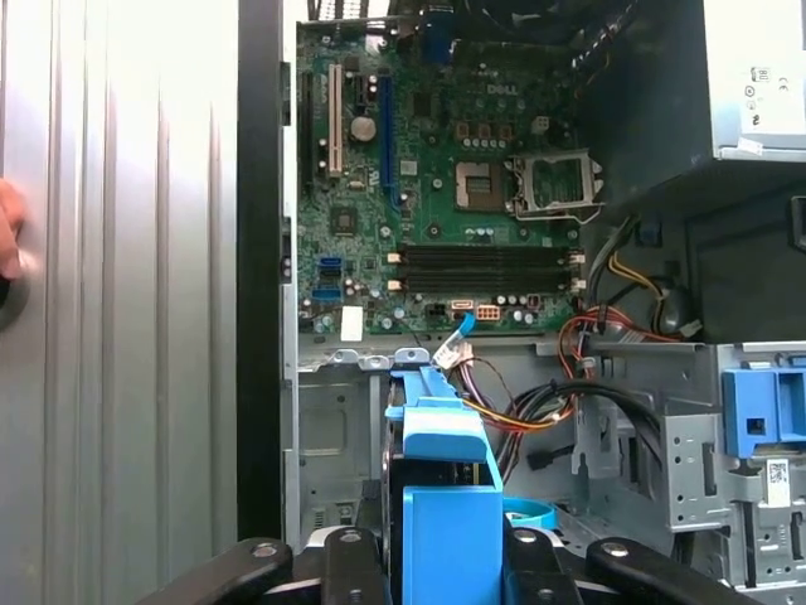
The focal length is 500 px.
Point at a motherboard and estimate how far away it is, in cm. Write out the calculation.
Position in the image: (448, 185)
Edges: (448, 56), (448, 329)
Size in pixels = 329 - 56 = 273 px
Actual size ~ 22.6 cm
Depth = focal length * actual size / size in pixels = 500 * 22.6 / 273 = 41.4 cm
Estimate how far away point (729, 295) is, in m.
0.391
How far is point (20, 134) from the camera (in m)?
0.377
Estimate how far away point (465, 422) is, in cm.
12.3
